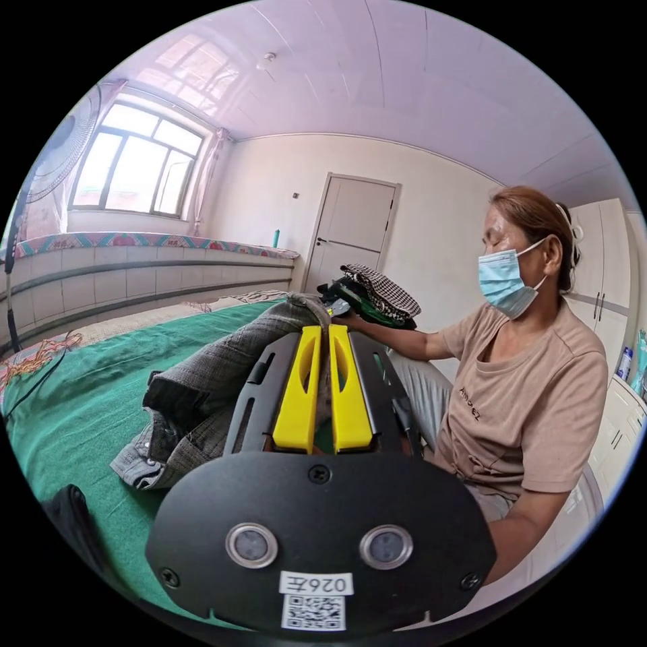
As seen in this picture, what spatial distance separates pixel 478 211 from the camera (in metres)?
2.594

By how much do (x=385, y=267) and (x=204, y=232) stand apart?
4.531m

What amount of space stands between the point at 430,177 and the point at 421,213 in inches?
35.41

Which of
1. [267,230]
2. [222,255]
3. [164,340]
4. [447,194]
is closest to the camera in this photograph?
[164,340]

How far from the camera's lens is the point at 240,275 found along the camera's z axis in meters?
2.480

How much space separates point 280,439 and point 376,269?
368.9 centimetres

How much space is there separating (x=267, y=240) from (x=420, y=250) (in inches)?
125.79

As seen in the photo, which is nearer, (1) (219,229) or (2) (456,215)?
(2) (456,215)

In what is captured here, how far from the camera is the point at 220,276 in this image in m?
2.127

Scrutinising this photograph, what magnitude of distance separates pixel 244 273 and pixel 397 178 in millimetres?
3402

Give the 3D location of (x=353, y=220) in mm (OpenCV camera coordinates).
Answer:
(553, -2133, 3348)

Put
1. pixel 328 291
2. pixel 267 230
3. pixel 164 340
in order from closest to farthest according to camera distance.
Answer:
pixel 164 340 → pixel 328 291 → pixel 267 230

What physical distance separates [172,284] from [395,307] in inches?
82.16

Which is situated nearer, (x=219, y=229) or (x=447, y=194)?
(x=447, y=194)

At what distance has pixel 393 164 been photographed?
110.99 inches

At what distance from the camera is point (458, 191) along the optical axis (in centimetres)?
262.0

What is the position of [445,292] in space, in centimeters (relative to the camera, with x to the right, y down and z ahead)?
(226.4, -70.5, 311.0)

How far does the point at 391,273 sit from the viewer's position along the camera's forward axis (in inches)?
132.03

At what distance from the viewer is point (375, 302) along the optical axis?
1358 mm

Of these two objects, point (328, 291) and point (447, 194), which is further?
point (447, 194)

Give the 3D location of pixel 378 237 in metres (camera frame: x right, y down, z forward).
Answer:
(1.018, -1.762, 3.311)

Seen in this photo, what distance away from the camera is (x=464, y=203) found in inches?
104.37

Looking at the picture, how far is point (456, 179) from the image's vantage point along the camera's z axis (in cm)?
256.4
